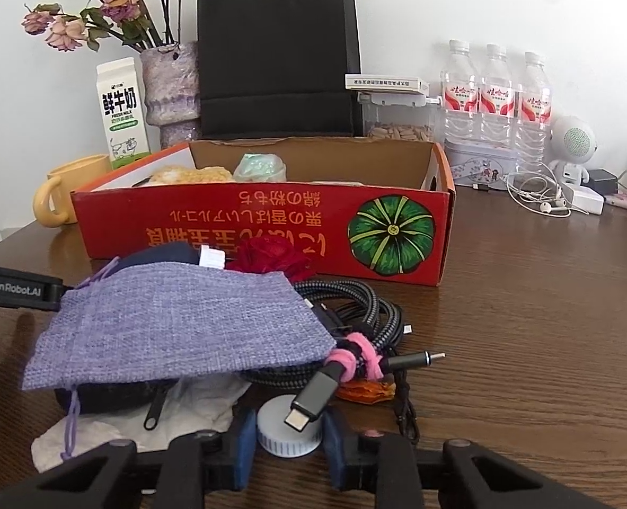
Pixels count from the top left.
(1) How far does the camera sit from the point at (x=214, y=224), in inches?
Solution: 11.6
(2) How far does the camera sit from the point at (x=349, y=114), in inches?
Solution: 22.4
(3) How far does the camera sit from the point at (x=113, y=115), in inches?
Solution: 23.5
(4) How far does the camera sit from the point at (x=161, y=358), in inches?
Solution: 6.0
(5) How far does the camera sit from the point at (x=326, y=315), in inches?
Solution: 7.5
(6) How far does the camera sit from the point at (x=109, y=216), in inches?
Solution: 12.5
